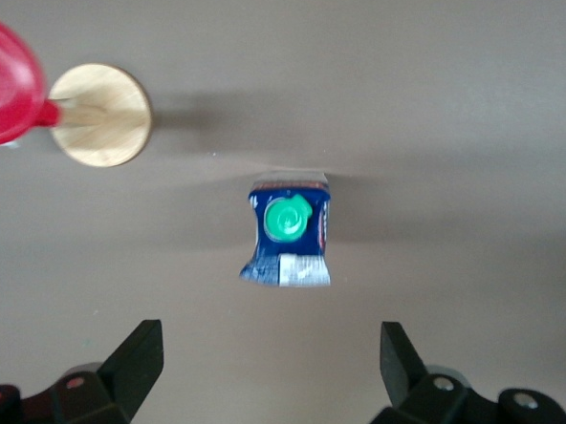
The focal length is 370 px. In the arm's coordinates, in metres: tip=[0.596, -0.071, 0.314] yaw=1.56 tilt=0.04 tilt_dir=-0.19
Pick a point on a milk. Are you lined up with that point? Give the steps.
Milk: at (290, 239)
Where the gripper would land: (282, 264)
Gap right in the picture ~ 0.007 m
Gap up in the picture ~ 0.020 m
Picture right, in the arm's axes = (cos(yaw), sin(yaw)) = (cos(1.56), sin(1.56)) = (0.011, 1.000)
Picture up, in the arm's axes = (-sin(yaw), cos(yaw)) = (-1.000, 0.011)
Move = gap right * picture right + gap up * picture up = 0.007 * (0.011, 1.000) + 0.020 * (-1.000, 0.011) = (-0.020, 0.007) m
Goal = tip + move = (0.596, -0.071) + (-0.020, 0.007) = (0.576, -0.064) m
Length of the move = sqrt((-0.020)**2 + 0.007**2) = 0.021 m
Lined up (within 0.02 m)? 0.021 >= 0.02, so no
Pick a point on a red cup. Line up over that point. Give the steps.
Red cup: at (5, 79)
Where the gripper would land: (282, 264)
Gap right in the picture ~ -0.138 m
Gap up in the picture ~ 0.126 m
Picture right, in the arm's axes = (cos(yaw), sin(yaw)) = (cos(1.56), sin(1.56)) = (0.011, 1.000)
Picture up, in the arm's axes = (-sin(yaw), cos(yaw)) = (-1.000, 0.011)
Move = gap right * picture right + gap up * picture up = -0.138 * (0.011, 1.000) + 0.126 * (-1.000, 0.011) = (-0.128, -0.137) m
Goal = tip + move = (0.596, -0.071) + (-0.128, -0.137) = (0.468, -0.208) m
Length of the move = sqrt((-0.128)**2 + (-0.137)**2) = 0.187 m
Lined up to begin with (within 0.02 m)? 0.187 >= 0.02, so no
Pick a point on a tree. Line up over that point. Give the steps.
Tree: at (103, 116)
Where the gripper would land: (282, 264)
Gap right in the picture ~ -0.222 m
Gap up in the picture ~ 0.137 m
Picture right, in the arm's axes = (cos(yaw), sin(yaw)) = (cos(1.56), sin(1.56)) = (0.011, 1.000)
Picture up, in the arm's axes = (-sin(yaw), cos(yaw)) = (-1.000, 0.011)
Move = gap right * picture right + gap up * picture up = -0.222 * (0.011, 1.000) + 0.137 * (-1.000, 0.011) = (-0.139, -0.220) m
Goal = tip + move = (0.596, -0.071) + (-0.139, -0.220) = (0.457, -0.291) m
Length of the move = sqrt((-0.139)**2 + (-0.220)**2) = 0.260 m
Lined up to begin with (within 0.02 m)? 0.260 >= 0.02, so no
